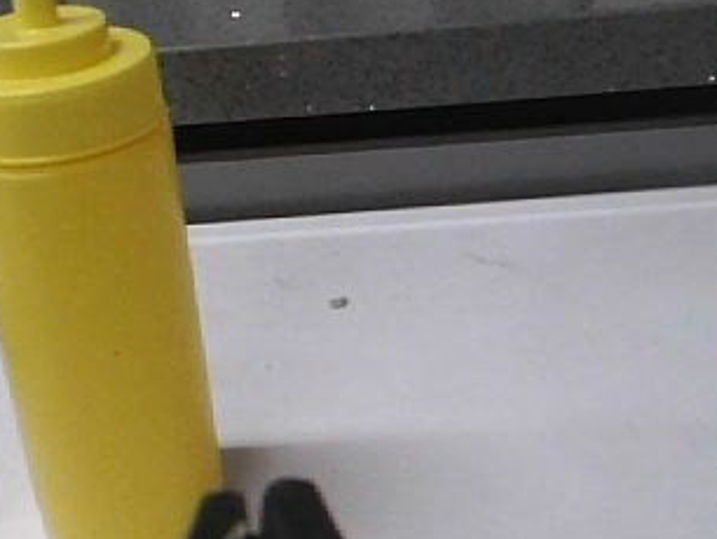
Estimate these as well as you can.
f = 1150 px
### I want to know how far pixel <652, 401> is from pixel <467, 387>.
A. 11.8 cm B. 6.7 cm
B. 6.7 cm

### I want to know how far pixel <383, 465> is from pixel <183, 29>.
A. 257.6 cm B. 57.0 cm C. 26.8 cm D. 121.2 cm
C. 26.8 cm

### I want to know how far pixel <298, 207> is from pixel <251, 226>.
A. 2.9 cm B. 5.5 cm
A. 2.9 cm

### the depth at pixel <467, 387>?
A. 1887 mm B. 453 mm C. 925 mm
B. 453 mm

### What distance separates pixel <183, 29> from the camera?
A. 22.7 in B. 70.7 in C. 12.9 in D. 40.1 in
A. 22.7 in

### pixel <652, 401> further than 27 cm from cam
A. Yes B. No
A. Yes

